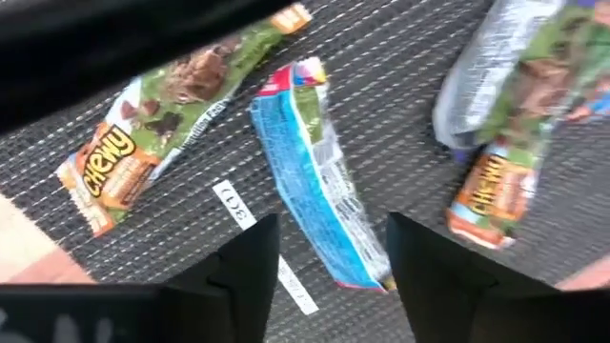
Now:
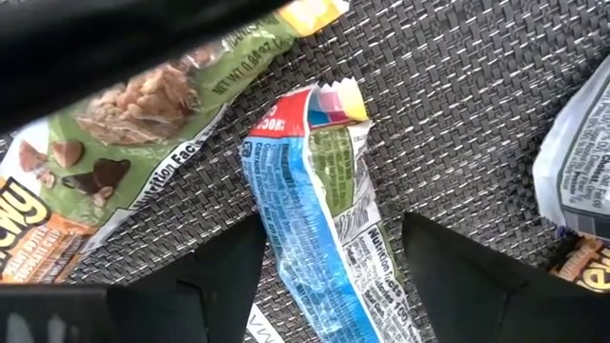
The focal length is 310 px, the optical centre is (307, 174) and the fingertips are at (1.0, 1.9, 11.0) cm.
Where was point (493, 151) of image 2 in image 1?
[411, 107]
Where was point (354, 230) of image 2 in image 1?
[325, 160]
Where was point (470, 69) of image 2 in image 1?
[390, 54]
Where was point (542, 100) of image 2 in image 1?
[437, 72]
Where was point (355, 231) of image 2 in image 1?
[325, 161]
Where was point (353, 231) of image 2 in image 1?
[324, 160]
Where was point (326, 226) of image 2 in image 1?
[307, 150]
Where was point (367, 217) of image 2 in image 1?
[333, 153]
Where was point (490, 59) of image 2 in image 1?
[402, 47]
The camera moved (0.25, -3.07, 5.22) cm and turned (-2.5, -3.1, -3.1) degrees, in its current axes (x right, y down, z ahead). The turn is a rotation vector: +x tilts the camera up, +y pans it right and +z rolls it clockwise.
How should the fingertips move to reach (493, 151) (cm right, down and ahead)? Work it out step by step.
In image 1: (411, 107)
Lens distortion: small
With the camera's turn undone = (411, 107) rotated by (2.5, 3.1, 3.1) degrees = (435, 98)
Disparity in x = 435 - 493 = -58 px
Pixels from centre = 435 - 307 = 128 px
Depth = (focal length * move right - pixels from centre * move ahead) / disparity = (310 * 0.25 - 128 * 5.22) / (-58) = (77.5 - 668.16) / (-58) = -590.66 / (-58) = 10.2 cm
Right of the camera = (x - centre x) * depth / focal length = (493 - 307) * 10.2 / 310 = 6.1 cm
Down from the camera = (y - centre y) * depth / focal length = (151 - 174) * 10.2 / 310 = -0.8 cm
Offset = (right, down, depth) - fingertips = (6.1, -0.8, 10.2) - (1.0, 1.9, 11.0) = (5.1, -2.7, -0.8) cm
Between the fingers? no
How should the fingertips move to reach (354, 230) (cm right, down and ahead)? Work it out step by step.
In image 1: (325, 160)
Lens distortion: small
With the camera's turn undone = (325, 160) rotated by (2.5, 3.1, 3.1) degrees = (343, 148)
Disparity in y = 148 - 230 = -82 px
Pixels from centre = 148 - 174 = -26 px
Depth = (focal length * move down - pixels from centre * move ahead) / disparity = (310 * (-3.07) - (-26) * 5.22) / (-82) = (-951.7 - (-135.72)) / (-82) = -815.98 / (-82) = 10.0 cm
Right of the camera = (x - centre x) * depth / focal length = (354 - 307) * 10.0 / 310 = 1.5 cm
Down from the camera = (y - centre y) * depth / focal length = (230 - 174) * 10.0 / 310 = 1.8 cm
Offset = (right, down, depth) - fingertips = (1.5, 1.8, 10.0) - (1.0, 1.9, 11.0) = (0.5, -0.1, -1.0) cm
Between the fingers? yes
